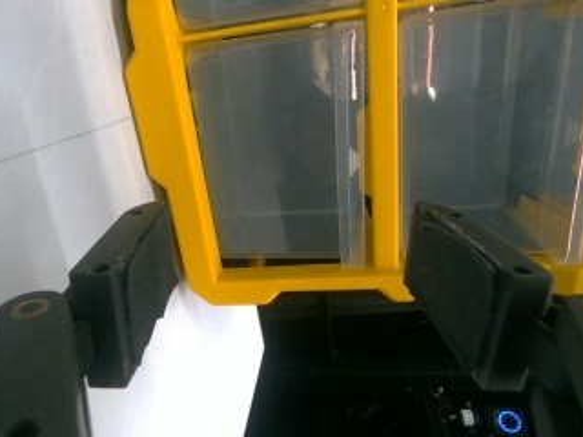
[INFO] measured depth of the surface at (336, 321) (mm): 1266
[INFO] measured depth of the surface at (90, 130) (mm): 146
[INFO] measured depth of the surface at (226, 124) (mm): 190
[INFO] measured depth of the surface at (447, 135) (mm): 184
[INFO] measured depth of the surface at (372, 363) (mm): 1255
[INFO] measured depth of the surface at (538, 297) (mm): 76
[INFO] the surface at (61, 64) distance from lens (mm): 131
